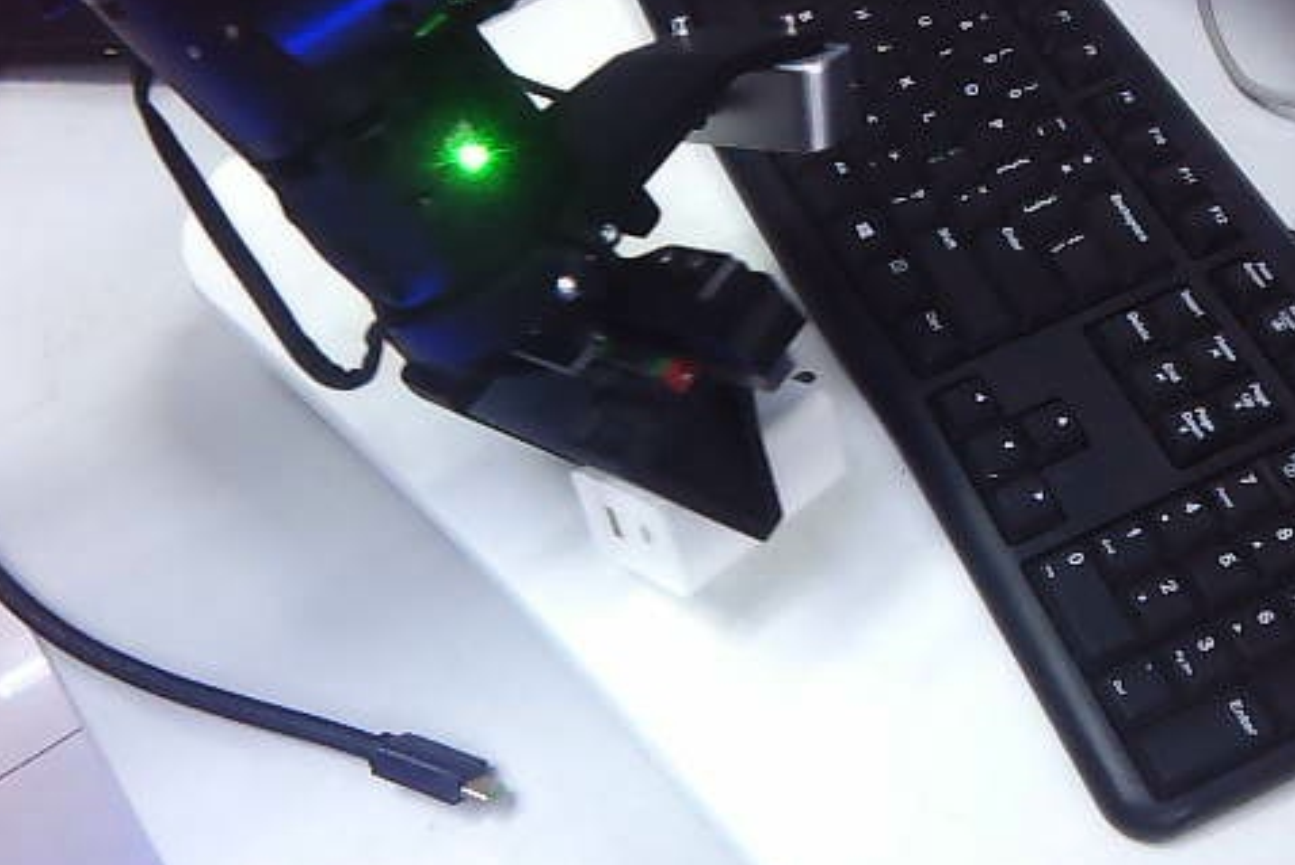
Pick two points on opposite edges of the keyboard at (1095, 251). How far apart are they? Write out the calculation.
True size ≈ 15.0 cm
Endpoints: (863, 389), (1236, 168)
Size in the image = √((1236 − 863)² + (389 − 168)²) = 434 px
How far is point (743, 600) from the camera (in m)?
0.379
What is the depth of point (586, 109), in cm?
29.5
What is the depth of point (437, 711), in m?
0.384
